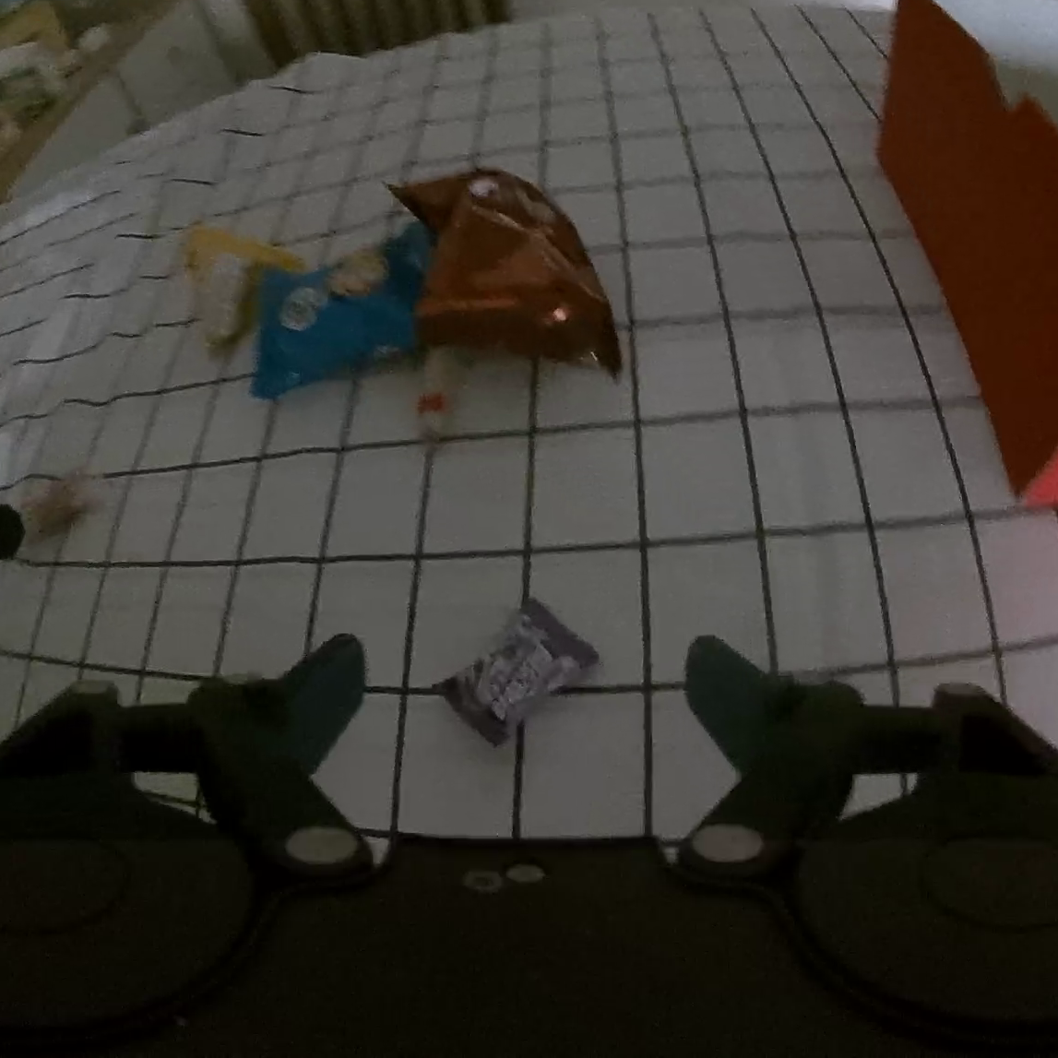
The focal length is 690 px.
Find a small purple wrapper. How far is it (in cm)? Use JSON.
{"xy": [520, 671], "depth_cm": 20.1}
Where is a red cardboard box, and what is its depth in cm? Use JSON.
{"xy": [1032, 292], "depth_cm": 16.9}
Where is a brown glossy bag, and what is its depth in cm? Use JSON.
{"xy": [511, 279], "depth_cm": 22.6}
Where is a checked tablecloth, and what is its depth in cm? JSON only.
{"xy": [728, 412], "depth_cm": 23.5}
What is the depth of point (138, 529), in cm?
26.5
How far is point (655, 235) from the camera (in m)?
0.287
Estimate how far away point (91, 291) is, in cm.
36.9
